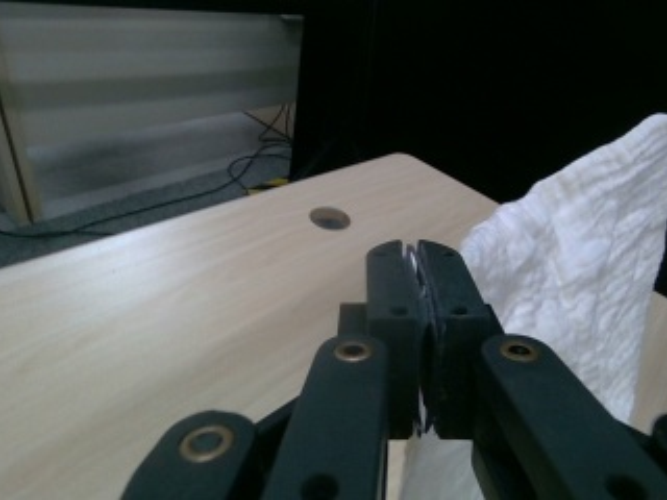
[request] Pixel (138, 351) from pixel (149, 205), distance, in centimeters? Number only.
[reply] 136.1
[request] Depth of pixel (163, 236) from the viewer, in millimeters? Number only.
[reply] 462
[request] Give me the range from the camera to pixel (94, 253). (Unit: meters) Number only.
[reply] 0.428
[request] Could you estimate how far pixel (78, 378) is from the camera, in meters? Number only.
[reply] 0.325
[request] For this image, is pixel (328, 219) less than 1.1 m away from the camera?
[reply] Yes
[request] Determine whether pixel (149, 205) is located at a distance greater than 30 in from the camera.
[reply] Yes
